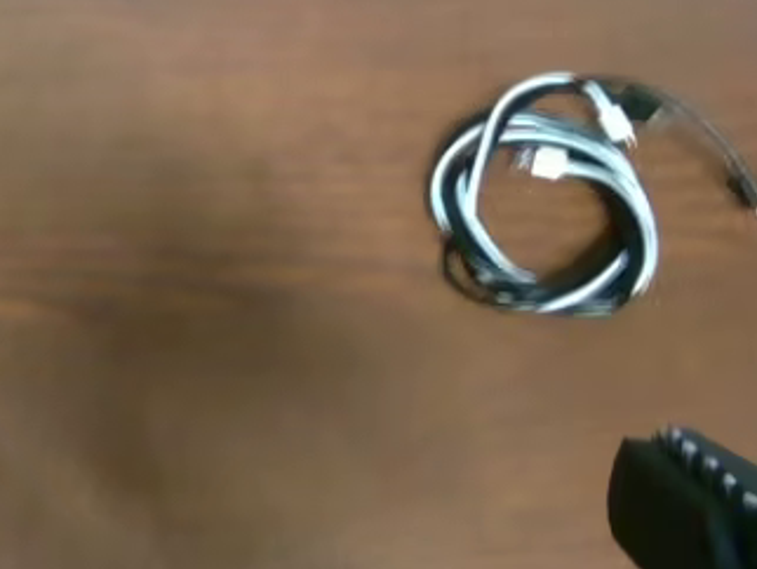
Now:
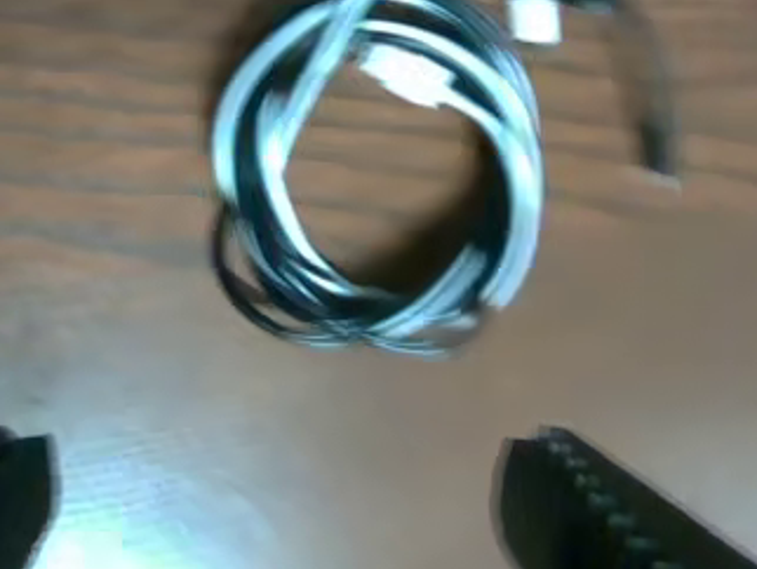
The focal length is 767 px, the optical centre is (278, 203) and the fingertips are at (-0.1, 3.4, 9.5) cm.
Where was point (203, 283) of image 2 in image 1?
[444, 290]
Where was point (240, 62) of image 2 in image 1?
[438, 162]
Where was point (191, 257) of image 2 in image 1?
[432, 274]
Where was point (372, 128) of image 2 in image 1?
[530, 198]
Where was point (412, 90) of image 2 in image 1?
[545, 170]
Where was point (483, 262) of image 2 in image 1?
[625, 258]
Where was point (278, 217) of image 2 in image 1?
[479, 240]
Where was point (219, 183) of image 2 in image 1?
[440, 227]
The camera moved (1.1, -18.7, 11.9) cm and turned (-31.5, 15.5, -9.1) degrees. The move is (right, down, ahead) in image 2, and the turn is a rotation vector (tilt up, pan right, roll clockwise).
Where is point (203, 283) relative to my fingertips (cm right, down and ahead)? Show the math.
Same point in image 1: (444, 290)
Lens distortion: small
With the camera's turn undone = (444, 290) rotated by (31.5, -15.5, 9.1) degrees = (254, -142)
Parallax in y = -142 - 283 = -425 px
Pixels from centre = -142 - 203 = -345 px
Depth = (focal length · move down - pixels from centre · move ahead) / parallax = (767 · (-18.7) - (-345) · 11.9) / (-425) = (-14342.9 - (-4105.5)) / (-425) = -10237.4 / (-425) = 24.1 cm
Right of the camera = (x - centre x) · depth / focal length = (203 - 278) · 24.1 / 767 = -2.4 cm
Down from the camera = (y - centre y) · depth / focal length = (283 - 203) · 24.1 / 767 = 2.5 cm
Offset = (right, down, depth) - fingertips = (-2.4, 2.5, 24.1) - (-0.1, 3.4, 9.5) = (-2.3, -0.9, 14.6) cm
Is that point where the fingertips would close? no
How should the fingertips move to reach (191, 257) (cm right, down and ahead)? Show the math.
Same point in image 1: (432, 274)
Lens distortion: small
With the camera's turn undone = (432, 274) rotated by (31.5, -15.5, 9.1) degrees = (245, -164)
Parallax in y = -164 - 257 = -421 px
Pixels from centre = -164 - 203 = -367 px
Depth = (focal length · move down - pixels from centre · move ahead) / parallax = (767 · (-18.7) - (-367) · 11.9) / (-421) = (-14342.9 - (-4367.3)) / (-421) = -9975.6 / (-421) = 23.7 cm
Right of the camera = (x - centre x) · depth / focal length = (191 - 278) · 23.7 / 767 = -2.7 cm
Down from the camera = (y - centre y) · depth / focal length = (257 - 203) · 23.7 / 767 = 1.7 cm
Offset = (right, down, depth) - fingertips = (-2.7, 1.7, 23.7) - (-0.1, 3.4, 9.5) = (-2.6, -1.7, 14.2) cm
Is that point where the fingertips would close? no
